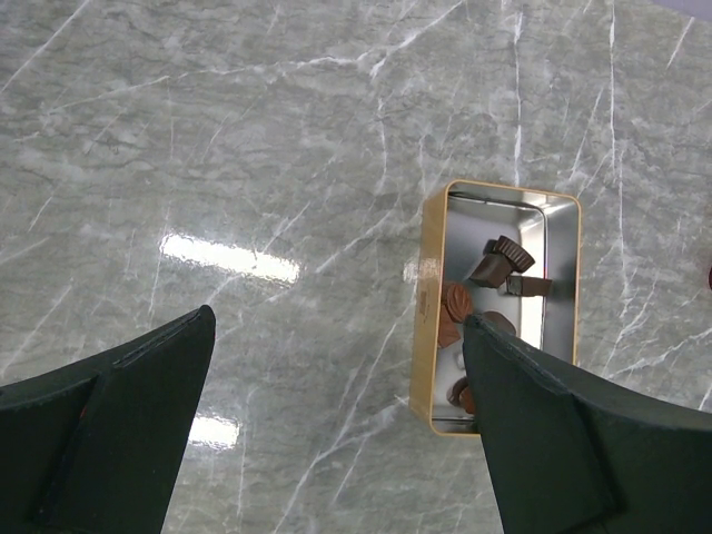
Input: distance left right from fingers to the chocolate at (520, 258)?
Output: 14.0 cm to the right or so.
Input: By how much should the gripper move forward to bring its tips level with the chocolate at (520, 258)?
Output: Something like 15.5 cm.
